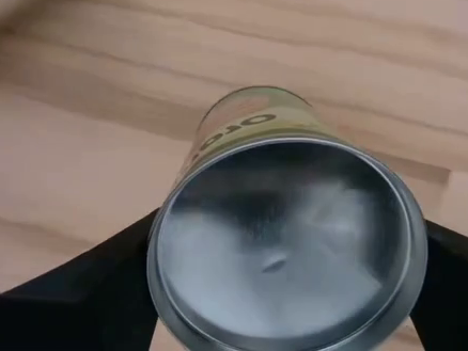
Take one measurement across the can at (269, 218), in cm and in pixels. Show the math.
True size ~ 6.1 cm
Endpoints: (155, 218), (422, 218)
Apparent size = 422 - 155 = 267 px
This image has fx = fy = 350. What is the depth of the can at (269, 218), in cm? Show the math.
Distance = focal length * true size / apparent size = 350 * 6.1 / 267 = 8.0 cm
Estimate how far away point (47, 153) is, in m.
0.30
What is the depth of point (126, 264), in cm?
7.1
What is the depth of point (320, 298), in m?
0.09
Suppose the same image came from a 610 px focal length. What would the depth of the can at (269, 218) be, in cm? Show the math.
Distance = focal length * true size / apparent size = 610 * 6.1 / 267 = 13.9 cm
